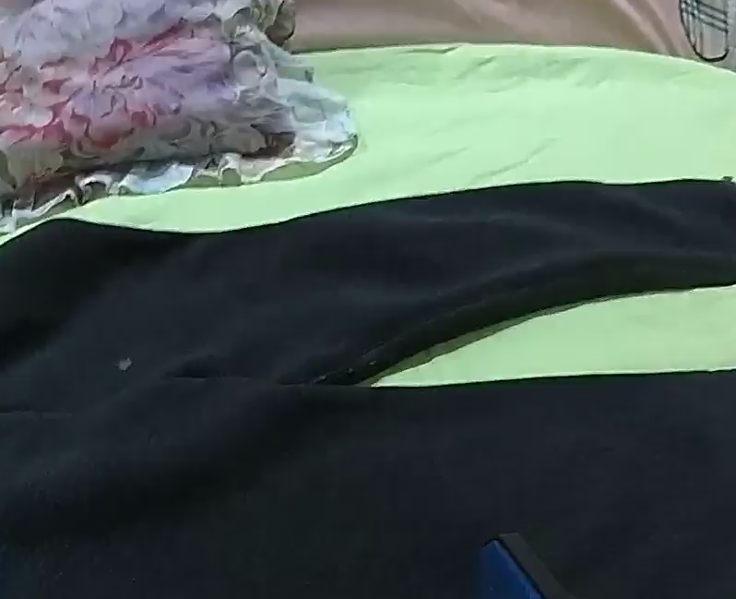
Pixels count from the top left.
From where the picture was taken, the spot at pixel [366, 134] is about 50.5 centimeters away.
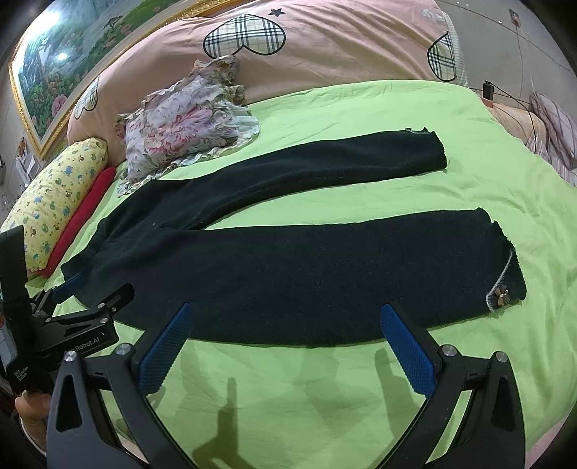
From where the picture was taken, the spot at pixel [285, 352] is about 14.9 centimeters away.
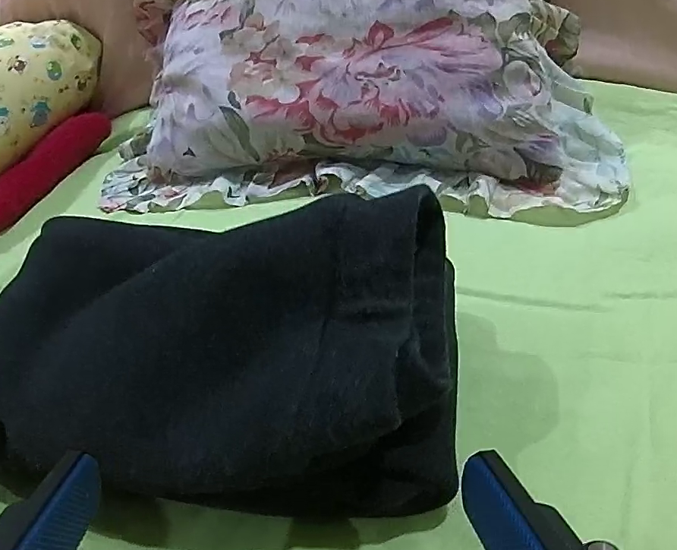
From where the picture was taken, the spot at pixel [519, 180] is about 31.1 centimeters away.
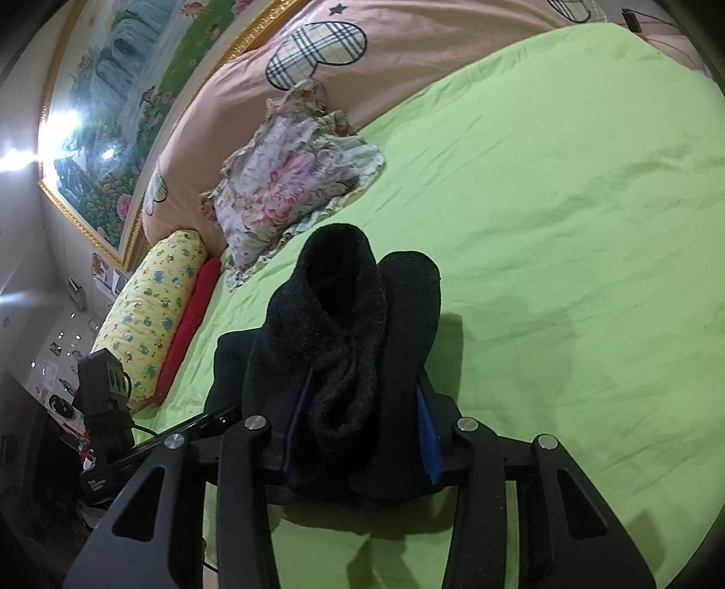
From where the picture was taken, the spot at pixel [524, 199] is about 18.1 centimeters away.
